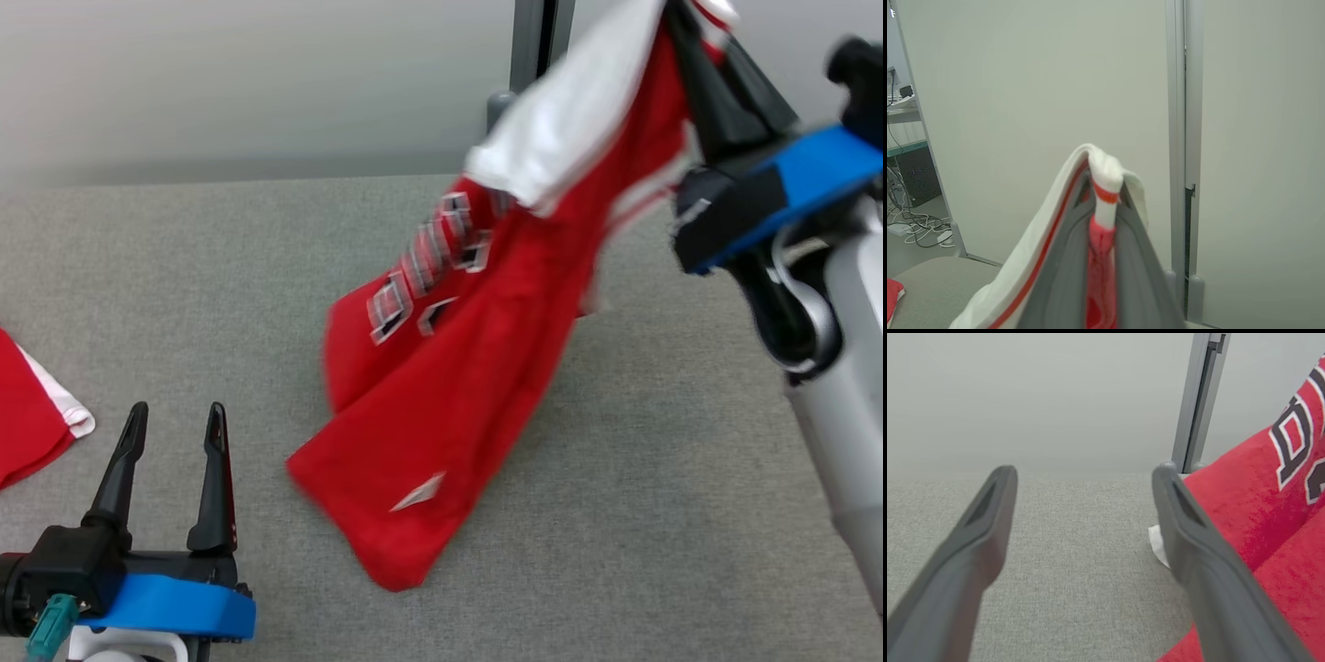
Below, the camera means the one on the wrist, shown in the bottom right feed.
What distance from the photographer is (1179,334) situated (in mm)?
616

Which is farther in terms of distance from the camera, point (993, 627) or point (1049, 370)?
point (1049, 370)

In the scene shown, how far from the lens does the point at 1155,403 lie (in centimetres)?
68.2

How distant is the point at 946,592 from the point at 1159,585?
0.725 ft

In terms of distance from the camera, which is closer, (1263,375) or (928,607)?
(928,607)

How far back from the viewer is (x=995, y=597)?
0.25 metres

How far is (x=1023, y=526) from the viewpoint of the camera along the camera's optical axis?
1.056 feet

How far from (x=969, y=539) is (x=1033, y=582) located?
0.648ft

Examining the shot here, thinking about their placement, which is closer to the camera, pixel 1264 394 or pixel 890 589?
pixel 890 589

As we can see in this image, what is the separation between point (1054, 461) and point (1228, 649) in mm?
682

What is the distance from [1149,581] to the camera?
275 millimetres

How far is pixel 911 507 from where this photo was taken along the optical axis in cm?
34.0

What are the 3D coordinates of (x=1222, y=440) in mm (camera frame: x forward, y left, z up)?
(738, -240, 119)

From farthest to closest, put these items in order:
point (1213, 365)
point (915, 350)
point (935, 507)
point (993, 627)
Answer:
point (1213, 365) > point (915, 350) > point (935, 507) > point (993, 627)

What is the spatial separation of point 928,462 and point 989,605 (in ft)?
1.83

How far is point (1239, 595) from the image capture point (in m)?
0.07

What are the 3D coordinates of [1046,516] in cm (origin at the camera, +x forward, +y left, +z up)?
(33.9, 5.6, -1.8)

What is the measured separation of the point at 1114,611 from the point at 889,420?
2.043ft

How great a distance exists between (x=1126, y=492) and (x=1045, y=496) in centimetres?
8.7

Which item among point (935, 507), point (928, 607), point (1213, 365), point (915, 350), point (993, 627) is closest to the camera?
point (928, 607)

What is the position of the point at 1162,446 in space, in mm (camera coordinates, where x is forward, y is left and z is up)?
(733, -115, 105)

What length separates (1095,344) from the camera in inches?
24.09

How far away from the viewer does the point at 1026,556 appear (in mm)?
289
